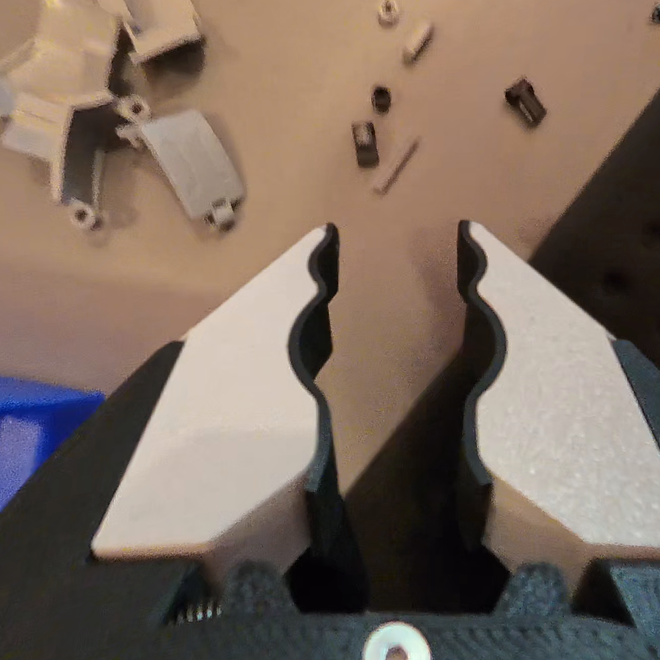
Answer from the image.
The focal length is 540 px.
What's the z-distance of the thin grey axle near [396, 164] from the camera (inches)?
7.4
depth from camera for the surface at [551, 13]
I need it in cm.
18.2
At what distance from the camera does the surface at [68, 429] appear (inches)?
6.7
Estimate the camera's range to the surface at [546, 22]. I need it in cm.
18.2
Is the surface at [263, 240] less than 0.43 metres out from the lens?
Yes
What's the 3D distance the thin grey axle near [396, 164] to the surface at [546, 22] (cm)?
7.8
